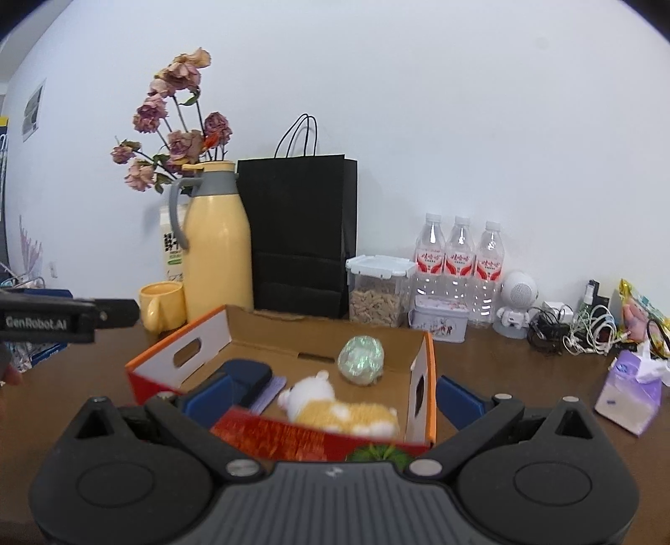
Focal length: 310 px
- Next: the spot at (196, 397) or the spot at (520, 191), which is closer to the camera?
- Pretty sure it's the spot at (196, 397).
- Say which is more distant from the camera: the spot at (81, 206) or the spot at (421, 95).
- The spot at (81, 206).
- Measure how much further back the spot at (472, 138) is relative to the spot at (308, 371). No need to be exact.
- Approximately 10cm.
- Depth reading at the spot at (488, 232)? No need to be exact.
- 58cm or so.
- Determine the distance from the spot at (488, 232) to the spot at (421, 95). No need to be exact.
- Close to 33cm.
